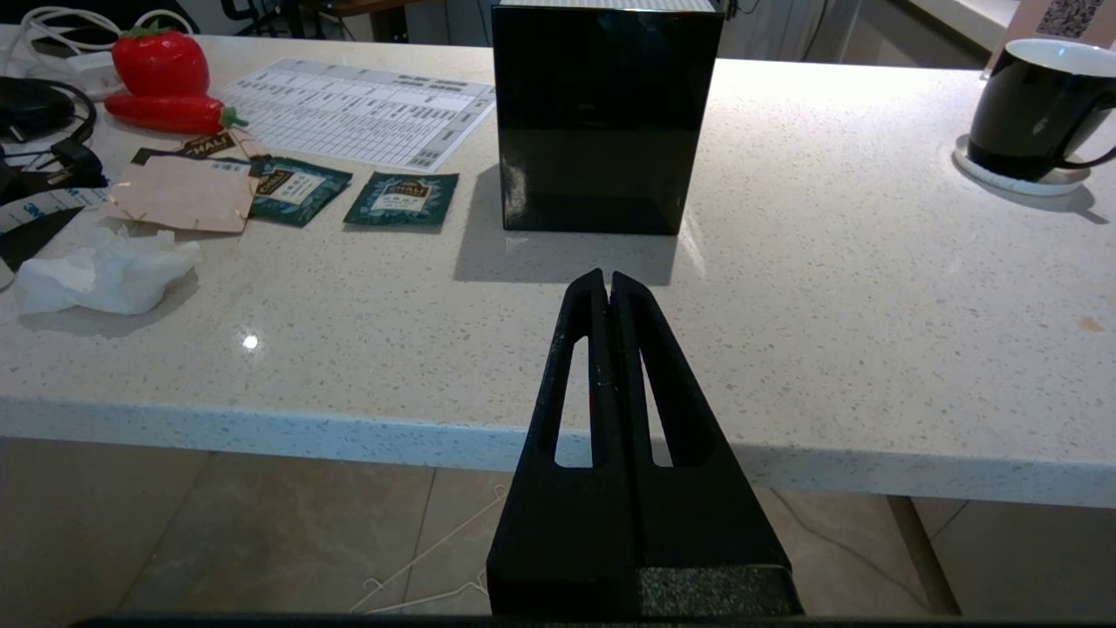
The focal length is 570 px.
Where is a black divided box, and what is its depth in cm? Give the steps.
Location: (602, 68)
Opposite edges: (498, 117), (702, 117)
Apparent size = 702 − 498 = 204 px
Actual size ≈ 13.4 cm
Depth = focal length × actual size ÷ apparent size = 570 × 13.4 ÷ 204 = 37.4 cm
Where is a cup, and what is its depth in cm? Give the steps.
Location: (1048, 98)
Opposite edges: (1041, 39), (1041, 177)
Apparent size = 177 − 39 = 138 px
Actual size ≈ 11.9 cm
Depth = focal length × actual size ÷ apparent size = 570 × 11.9 ÷ 138 = 49.2 cm
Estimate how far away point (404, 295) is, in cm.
37.5
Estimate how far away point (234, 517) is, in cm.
120.9
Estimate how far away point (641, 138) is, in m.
0.38
